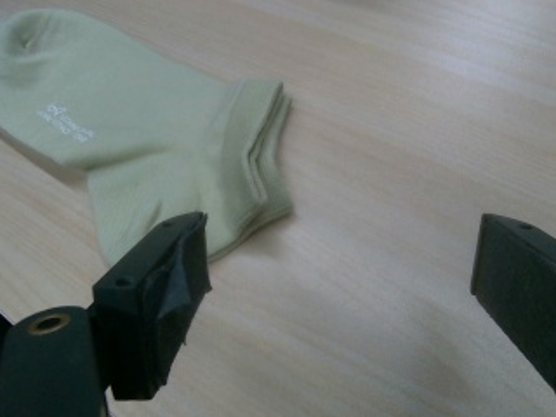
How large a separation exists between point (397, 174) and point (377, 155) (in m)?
0.01

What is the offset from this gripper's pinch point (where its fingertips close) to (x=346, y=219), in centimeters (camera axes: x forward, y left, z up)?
(3.3, -1.0, 0.2)

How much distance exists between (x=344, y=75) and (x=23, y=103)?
16.7 cm

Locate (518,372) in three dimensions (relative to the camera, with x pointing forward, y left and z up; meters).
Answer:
(0.109, -0.073, -0.050)

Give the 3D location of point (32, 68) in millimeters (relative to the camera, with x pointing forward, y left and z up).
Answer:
(220, 137, 78)

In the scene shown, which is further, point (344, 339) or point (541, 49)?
point (541, 49)

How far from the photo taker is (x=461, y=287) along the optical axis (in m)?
0.12

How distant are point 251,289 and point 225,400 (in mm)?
36

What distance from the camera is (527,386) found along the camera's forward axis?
10.6cm

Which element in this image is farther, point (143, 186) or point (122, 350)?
point (143, 186)

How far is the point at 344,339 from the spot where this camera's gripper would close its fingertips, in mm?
38

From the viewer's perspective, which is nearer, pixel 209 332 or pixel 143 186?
pixel 209 332

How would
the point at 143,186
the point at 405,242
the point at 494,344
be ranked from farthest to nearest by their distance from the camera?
1. the point at 143,186
2. the point at 405,242
3. the point at 494,344

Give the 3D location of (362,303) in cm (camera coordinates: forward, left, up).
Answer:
(12.7, -2.9, -3.2)

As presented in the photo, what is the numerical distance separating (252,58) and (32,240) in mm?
133

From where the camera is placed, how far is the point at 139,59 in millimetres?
212

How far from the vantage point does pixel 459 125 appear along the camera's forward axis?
0.16 metres

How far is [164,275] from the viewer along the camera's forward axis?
0.07m

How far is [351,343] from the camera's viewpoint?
121 mm

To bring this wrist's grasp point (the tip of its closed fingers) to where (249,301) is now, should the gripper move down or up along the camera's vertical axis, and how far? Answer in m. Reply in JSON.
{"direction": "down", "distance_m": 0.026}

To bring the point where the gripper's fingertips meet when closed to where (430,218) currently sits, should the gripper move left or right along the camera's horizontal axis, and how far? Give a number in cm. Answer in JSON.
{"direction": "right", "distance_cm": 4.1}

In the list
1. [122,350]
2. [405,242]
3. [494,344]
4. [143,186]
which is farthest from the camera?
[143,186]

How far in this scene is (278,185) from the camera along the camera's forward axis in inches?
6.05

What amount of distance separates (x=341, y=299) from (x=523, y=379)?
60mm

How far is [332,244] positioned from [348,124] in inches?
2.35

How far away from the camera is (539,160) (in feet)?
0.47

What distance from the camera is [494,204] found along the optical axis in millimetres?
138
